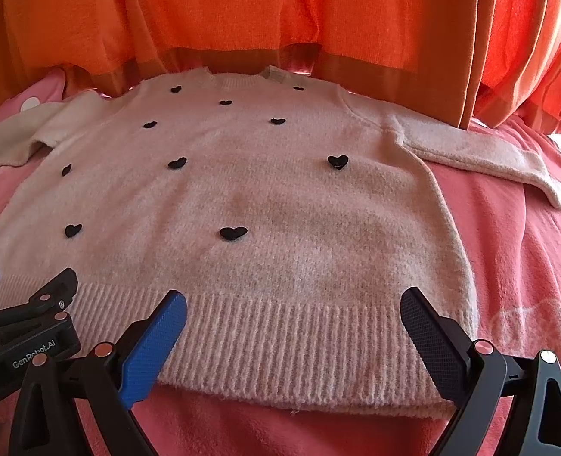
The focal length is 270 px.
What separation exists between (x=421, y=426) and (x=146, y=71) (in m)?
0.627

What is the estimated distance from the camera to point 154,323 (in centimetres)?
8.2

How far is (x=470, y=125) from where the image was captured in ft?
1.194

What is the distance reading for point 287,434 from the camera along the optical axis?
101 millimetres

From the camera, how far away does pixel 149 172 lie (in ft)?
0.795

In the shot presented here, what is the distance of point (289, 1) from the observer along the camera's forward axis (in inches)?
12.50

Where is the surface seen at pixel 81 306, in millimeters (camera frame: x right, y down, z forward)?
(-131, 53, 132)

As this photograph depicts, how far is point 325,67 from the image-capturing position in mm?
400

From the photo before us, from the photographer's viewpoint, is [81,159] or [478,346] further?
[81,159]

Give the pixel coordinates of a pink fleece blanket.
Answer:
(551, 274)

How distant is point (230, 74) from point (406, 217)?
15.98 inches

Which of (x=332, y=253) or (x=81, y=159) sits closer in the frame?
(x=332, y=253)

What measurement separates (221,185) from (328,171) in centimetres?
9.7

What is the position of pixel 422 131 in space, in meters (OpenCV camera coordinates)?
(0.198, -0.135, 0.317)

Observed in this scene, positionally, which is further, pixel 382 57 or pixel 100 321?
pixel 382 57

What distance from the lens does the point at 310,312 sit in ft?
0.460

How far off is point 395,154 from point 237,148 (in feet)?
0.549

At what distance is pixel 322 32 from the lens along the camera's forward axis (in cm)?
35.2
